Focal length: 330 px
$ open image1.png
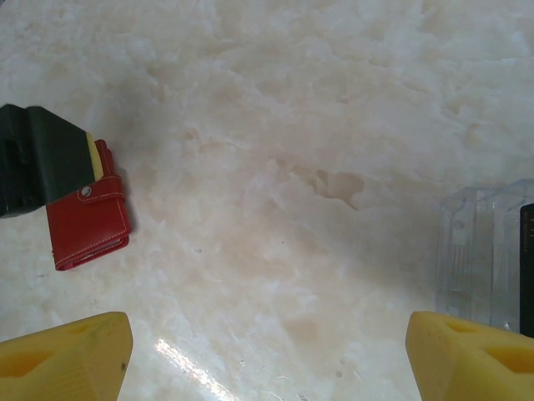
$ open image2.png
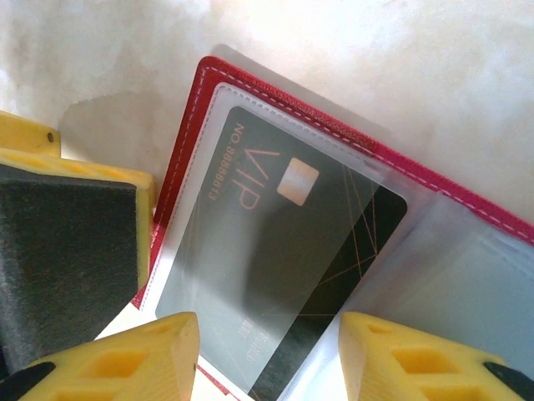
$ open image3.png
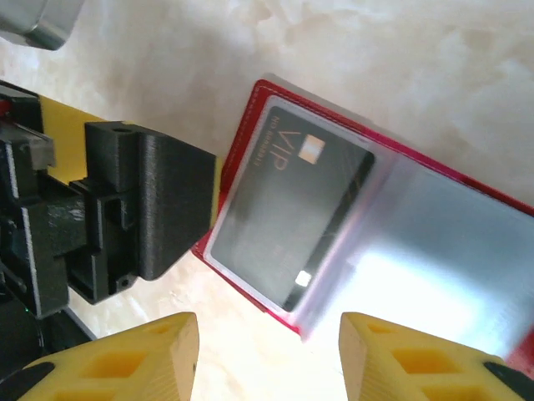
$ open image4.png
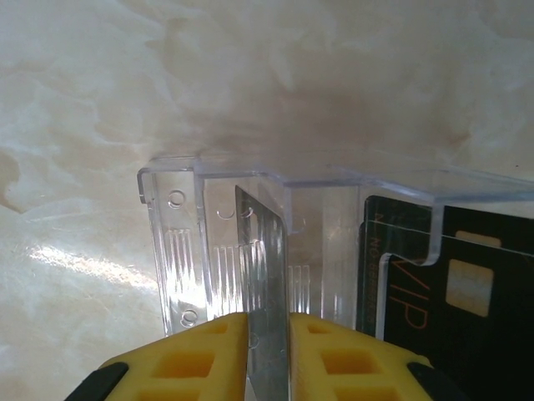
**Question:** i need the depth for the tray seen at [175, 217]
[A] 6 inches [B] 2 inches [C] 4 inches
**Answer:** [A] 6 inches

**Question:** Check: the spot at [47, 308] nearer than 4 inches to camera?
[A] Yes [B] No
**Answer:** [B] No

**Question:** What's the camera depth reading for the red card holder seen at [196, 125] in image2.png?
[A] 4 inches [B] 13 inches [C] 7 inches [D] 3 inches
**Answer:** [A] 4 inches

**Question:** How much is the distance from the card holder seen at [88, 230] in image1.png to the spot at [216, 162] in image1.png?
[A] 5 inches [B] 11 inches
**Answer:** [A] 5 inches

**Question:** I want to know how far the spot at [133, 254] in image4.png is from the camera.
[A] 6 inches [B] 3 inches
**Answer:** [A] 6 inches

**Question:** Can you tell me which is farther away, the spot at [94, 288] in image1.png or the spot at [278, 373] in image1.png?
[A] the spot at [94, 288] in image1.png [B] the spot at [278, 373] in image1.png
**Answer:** [A] the spot at [94, 288] in image1.png

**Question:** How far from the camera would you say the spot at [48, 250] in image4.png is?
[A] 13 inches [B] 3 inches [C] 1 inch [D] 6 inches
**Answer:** [D] 6 inches

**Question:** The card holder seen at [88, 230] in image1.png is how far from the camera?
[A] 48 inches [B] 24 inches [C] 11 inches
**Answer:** [C] 11 inches

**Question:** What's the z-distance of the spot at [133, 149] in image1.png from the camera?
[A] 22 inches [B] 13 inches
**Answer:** [B] 13 inches

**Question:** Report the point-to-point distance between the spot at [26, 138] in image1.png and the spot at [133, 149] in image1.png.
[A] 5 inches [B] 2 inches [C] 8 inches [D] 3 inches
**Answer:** [A] 5 inches

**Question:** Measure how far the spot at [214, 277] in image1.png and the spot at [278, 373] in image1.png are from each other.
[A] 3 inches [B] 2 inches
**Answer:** [A] 3 inches

